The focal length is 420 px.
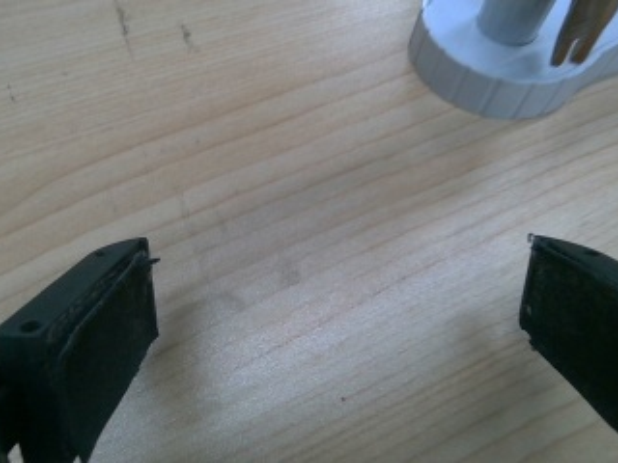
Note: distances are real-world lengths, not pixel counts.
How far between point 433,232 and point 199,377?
0.239 ft

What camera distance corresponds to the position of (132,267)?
0.256 feet

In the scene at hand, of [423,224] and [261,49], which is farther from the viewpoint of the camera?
[261,49]

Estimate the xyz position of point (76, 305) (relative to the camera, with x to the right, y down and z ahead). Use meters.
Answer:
(-0.036, 0.012, 0.063)

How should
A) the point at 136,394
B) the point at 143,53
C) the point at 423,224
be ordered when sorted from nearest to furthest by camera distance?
the point at 136,394
the point at 423,224
the point at 143,53

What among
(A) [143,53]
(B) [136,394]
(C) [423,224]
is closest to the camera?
(B) [136,394]

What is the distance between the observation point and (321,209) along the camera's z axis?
0.396 ft

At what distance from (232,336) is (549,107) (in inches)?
4.79

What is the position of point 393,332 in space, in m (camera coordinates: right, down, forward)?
(0.021, 0.025, 0.106)

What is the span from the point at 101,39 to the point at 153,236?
3.34 inches

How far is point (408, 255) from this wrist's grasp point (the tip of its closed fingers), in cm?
2.2

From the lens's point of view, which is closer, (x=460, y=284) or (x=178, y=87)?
(x=460, y=284)

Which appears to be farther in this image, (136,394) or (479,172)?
(479,172)

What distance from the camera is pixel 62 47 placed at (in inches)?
5.71

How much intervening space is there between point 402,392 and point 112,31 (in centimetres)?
15.4

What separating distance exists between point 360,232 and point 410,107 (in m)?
0.050

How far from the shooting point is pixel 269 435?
9.4 centimetres

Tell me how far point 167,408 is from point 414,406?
0.189 ft

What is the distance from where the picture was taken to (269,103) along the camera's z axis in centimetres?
13.7

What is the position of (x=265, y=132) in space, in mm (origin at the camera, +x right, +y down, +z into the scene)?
(-14, -31, 132)

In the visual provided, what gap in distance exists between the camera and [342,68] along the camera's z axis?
14.6cm

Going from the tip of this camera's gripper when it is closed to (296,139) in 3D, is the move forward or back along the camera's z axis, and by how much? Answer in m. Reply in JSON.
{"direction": "forward", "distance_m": 0.018}

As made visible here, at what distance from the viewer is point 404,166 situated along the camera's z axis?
0.128 m

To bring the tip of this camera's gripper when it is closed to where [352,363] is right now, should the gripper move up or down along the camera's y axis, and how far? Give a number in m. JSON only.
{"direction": "down", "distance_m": 0.026}

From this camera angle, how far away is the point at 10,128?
0.421ft

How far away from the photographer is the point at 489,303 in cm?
11.1

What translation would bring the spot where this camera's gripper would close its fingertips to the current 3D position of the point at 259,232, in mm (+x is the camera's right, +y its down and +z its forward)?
(-19, -6, 4)
